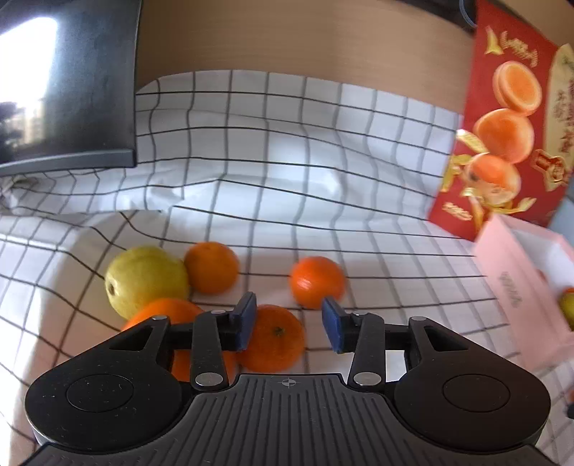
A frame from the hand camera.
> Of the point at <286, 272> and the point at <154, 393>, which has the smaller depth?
point at <154, 393>
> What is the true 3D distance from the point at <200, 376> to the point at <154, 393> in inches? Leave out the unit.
0.5
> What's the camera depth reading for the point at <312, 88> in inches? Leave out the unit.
12.1
